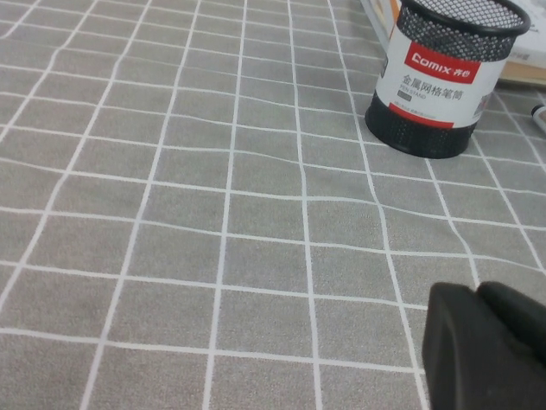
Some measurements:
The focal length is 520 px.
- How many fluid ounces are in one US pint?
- 16 US fluid ounces
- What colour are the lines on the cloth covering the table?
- The lines on the cloth are white.
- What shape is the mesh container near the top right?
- It is a cylinder with an open, round top.
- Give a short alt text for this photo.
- Mesh pen cup on a checked tablecloth
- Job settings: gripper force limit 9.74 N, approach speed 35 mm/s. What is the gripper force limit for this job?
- 9.74 N
- what is distance of the holder at pixel (439, 74) to the camera
[cm] Tell me briefly.
- Close to 35.7 centimeters.
